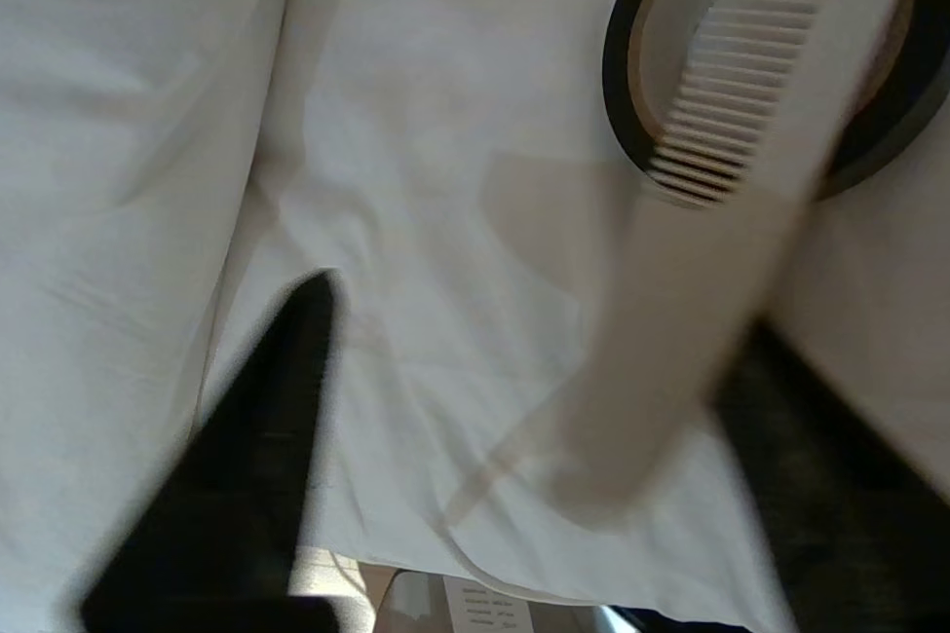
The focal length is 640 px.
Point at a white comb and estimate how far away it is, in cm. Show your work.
Pixel: (781, 51)
Endpoints: (639, 198), (781, 258)
Span in the image = √((781 − 639)² + (258 − 198)²) = 154 px
True span ≈ 2.6 cm
Distance = focal length × true span ÷ span in the image = 640 × 2.6 ÷ 154 = 10.8 cm
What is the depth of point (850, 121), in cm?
9.8
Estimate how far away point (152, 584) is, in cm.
6.4
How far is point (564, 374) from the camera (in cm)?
16.1
